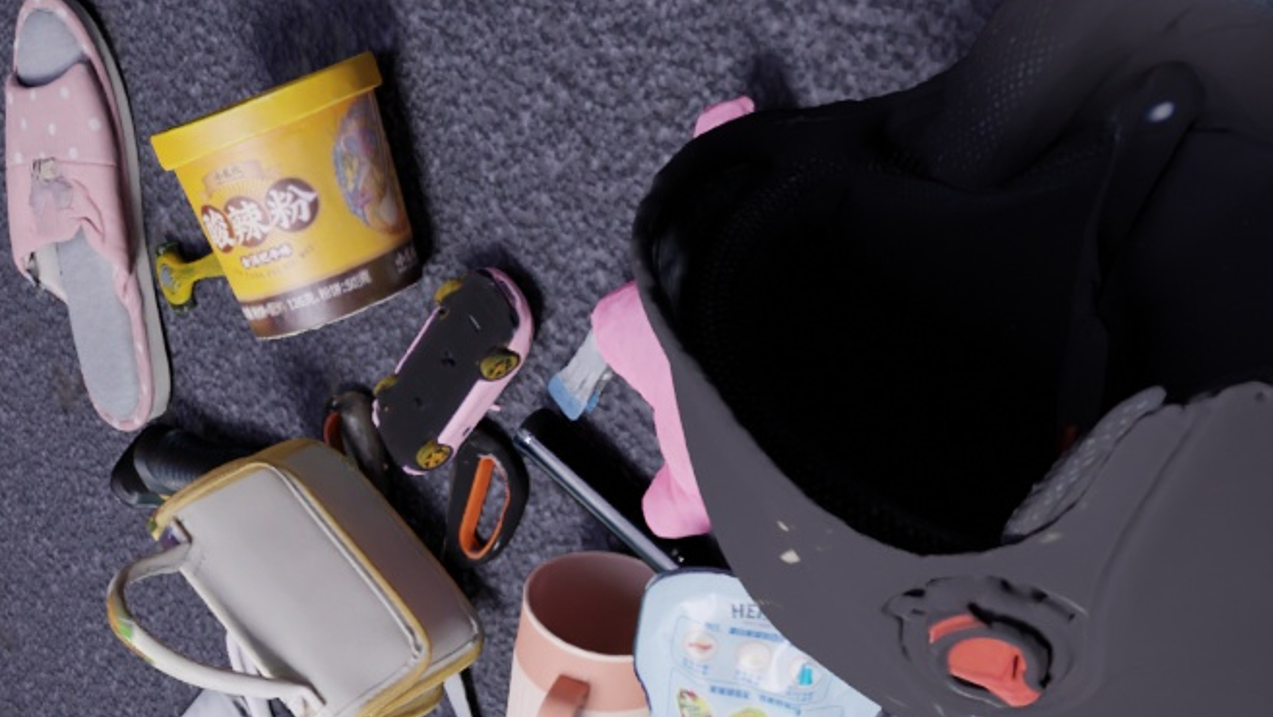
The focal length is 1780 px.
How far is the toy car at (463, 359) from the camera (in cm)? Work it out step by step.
Opposite edges: (512, 279), (394, 462)
True size ≈ 11.0 cm
Size in the image = √((512 − 394)² + (462 − 279)²) = 218 px
Depth = focal length × true size ÷ size in the image = 1780 × 11.0 ÷ 218 = 89.8 cm
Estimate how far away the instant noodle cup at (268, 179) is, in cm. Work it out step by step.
Opposite edges: (254, 96), (303, 333)
True size ≈ 12.2 cm
Size in the image = √((303 − 254)² + (333 − 96)²) = 242 px
Depth = focal length × true size ÷ size in the image = 1780 × 12.2 ÷ 242 = 89.7 cm
